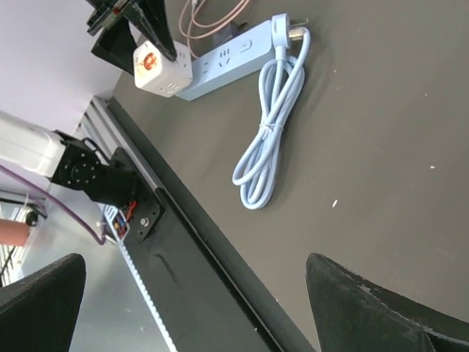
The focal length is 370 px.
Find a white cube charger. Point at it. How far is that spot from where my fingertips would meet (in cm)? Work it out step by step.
Where the fingertips would meet: pixel (195, 261), depth: about 14.9 cm
White cube charger: pixel (163, 77), depth: about 47.4 cm
Ahead = object depth - fingertip depth = 47.4 - 14.9 = 32.5 cm
Right of the fingertips: about -4.9 cm
Down from the fingertips: about -19.1 cm
Distance = sqrt(ahead^2 + right^2 + down^2) = sqrt(32.5^2 + (-4.9)^2 + (-19.1)^2) = 38.0 cm
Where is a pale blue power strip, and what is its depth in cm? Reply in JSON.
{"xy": [240, 57], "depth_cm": 45.8}
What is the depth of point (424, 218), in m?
0.305
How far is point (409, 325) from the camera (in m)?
0.080
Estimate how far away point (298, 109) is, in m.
0.415
